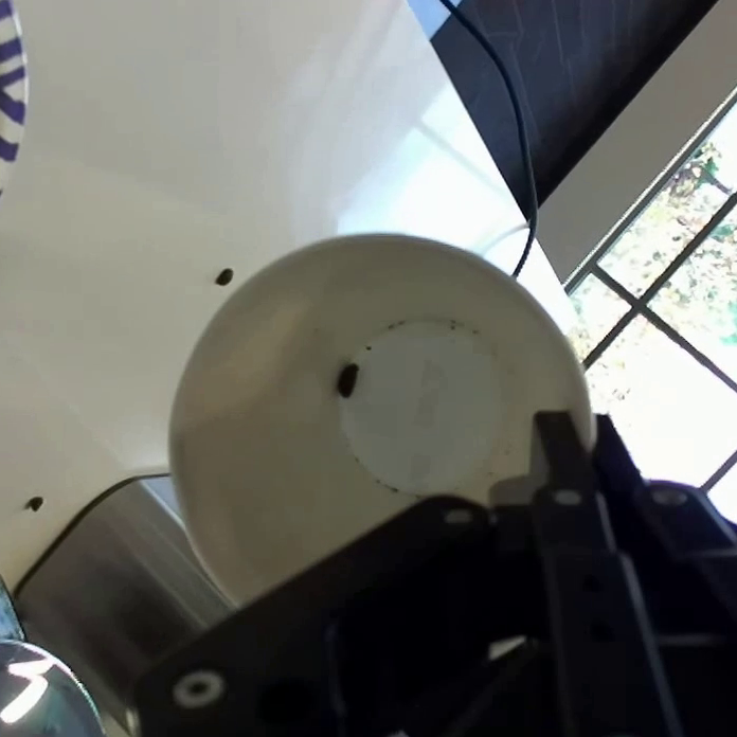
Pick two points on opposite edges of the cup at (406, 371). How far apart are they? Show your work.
True size ≈ 9.3 cm
Edges: (170, 466), (548, 315)
Size in the image = √((548 − 170)² + (466 − 315)²) = 407 px
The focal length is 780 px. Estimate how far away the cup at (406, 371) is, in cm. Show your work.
Depth = focal length × true size ÷ size in the image = 780 × 9.3 ÷ 407 = 17.8 cm
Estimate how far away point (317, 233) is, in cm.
47.7
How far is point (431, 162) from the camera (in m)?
0.535
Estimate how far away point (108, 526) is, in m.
0.502
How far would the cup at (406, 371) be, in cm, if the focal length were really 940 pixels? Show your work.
Depth = focal length × true size ÷ size in the image = 940 × 9.3 ÷ 407 = 21.5 cm
